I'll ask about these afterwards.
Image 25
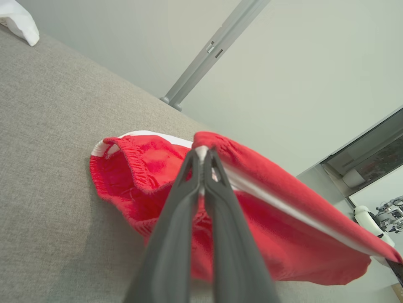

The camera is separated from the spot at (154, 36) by 58.0 cm.
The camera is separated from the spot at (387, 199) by 322.1 cm.
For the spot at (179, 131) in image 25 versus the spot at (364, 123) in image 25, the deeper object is the spot at (364, 123) in image 25.
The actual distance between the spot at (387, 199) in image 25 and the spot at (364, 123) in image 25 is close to 316.7 cm.
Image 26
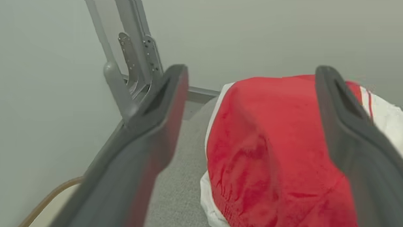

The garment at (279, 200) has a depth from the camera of 22.5 cm.
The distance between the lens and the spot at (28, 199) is 56.4 cm.
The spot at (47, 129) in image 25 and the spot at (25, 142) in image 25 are 2.7 cm apart.
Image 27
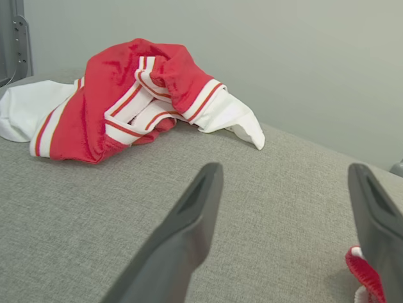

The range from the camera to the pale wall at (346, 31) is 54.8 cm.
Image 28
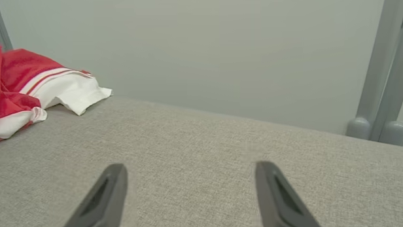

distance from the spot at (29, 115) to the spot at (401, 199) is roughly 38.4 cm
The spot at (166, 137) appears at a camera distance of 34.1 cm.
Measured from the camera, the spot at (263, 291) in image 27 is 21.5 cm away.
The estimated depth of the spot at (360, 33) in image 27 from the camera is 54.0 cm.
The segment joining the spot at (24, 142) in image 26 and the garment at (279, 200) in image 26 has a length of 45.4 cm.
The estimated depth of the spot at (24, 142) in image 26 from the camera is 53.8 cm.
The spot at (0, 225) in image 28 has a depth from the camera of 23.2 cm.
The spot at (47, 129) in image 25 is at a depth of 19.8 cm.
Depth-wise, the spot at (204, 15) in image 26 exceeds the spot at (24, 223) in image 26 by 10.6 cm.
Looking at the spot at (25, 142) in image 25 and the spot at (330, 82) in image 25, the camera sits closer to the spot at (25, 142) in image 25.
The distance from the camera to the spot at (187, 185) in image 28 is 26.6 cm.
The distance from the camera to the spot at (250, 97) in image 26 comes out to 27.3 cm.
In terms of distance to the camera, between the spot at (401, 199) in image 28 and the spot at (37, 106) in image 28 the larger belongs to the spot at (37, 106) in image 28.
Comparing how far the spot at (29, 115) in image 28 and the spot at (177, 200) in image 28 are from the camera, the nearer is the spot at (177, 200) in image 28.
